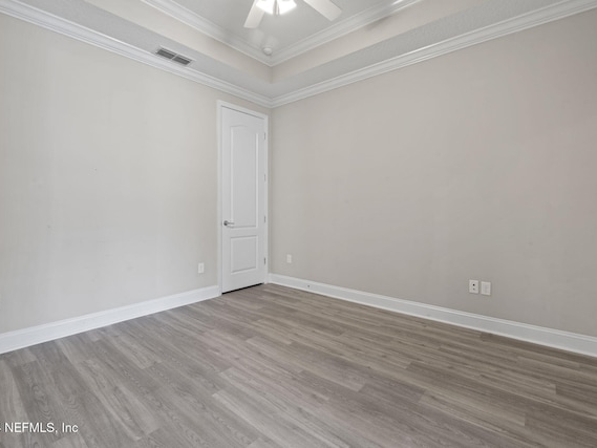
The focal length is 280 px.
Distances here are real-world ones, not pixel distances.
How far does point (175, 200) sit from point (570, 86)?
3865 mm

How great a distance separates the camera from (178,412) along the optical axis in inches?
62.9

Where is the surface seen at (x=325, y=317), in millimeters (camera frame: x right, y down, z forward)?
(292, 997, 3040)

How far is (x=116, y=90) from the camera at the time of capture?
286 centimetres

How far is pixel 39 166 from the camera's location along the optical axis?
243 centimetres

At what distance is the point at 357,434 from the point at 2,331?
110 inches

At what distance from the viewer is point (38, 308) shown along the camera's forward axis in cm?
244

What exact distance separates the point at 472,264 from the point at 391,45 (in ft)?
7.60

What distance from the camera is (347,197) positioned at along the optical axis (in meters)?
3.61

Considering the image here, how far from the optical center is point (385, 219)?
3.29 m

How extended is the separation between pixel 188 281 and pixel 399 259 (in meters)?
2.51

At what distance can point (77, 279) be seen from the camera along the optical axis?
8.67 ft

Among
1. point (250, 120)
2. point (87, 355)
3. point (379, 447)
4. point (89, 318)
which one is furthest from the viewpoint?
point (250, 120)

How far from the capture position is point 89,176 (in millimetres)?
2706

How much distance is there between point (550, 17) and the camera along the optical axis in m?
2.34

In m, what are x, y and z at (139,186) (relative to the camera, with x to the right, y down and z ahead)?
(-1.70, -0.40, 3.04)

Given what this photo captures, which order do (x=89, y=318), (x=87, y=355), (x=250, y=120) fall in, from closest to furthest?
(x=87, y=355) < (x=89, y=318) < (x=250, y=120)

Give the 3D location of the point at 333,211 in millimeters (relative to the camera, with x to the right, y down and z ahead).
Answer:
(458, -167, 3759)

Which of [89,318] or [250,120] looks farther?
[250,120]

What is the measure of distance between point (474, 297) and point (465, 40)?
2.44m

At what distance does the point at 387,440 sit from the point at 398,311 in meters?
1.90

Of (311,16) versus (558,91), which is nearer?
(558,91)

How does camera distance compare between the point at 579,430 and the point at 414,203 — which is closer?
the point at 579,430
